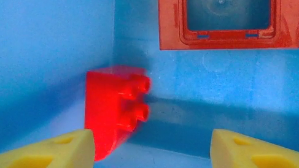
Query: quick check: the glossy blue bin located at (29, 27) left or right of the tool tip
Result: left
Query: Estimate the camera's range to the glossy blue bin located at (29, 27). [inches] Round it.
Result: 3 in
